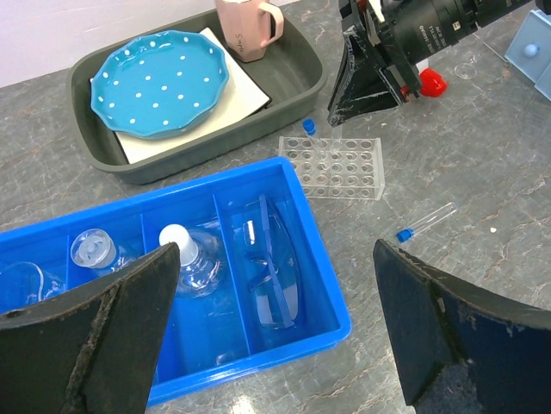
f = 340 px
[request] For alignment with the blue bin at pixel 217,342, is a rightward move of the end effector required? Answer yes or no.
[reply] No
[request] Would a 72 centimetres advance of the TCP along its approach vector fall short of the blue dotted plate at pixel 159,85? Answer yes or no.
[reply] No
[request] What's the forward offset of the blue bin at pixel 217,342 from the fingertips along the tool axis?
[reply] Approx. 3.8 centimetres
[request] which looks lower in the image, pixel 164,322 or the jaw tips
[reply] Pixel 164,322
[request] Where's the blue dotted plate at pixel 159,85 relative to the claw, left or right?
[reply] Left
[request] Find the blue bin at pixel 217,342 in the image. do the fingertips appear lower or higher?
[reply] Higher
